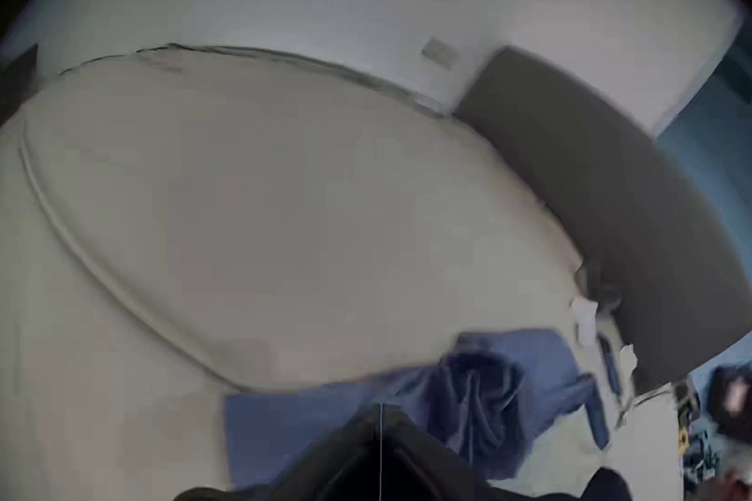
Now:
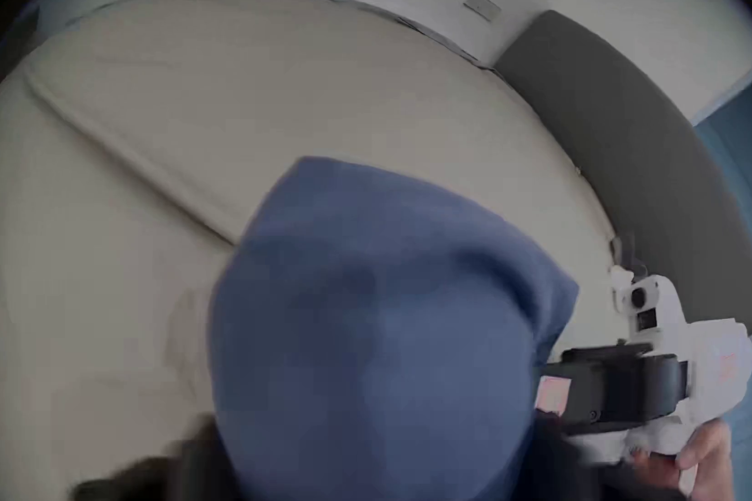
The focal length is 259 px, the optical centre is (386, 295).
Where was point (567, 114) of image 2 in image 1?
[528, 153]
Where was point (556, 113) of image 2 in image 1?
[517, 155]
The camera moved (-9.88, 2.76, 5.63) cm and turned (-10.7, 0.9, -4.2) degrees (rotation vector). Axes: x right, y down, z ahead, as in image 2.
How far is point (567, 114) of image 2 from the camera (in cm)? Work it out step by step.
In image 1: (528, 153)
Lens distortion: too large to triangulate
Estimated depth ≈ 66.3 cm
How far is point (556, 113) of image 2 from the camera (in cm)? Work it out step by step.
In image 1: (517, 155)
Lens distortion: too large to triangulate
Estimated depth ≈ 70.5 cm
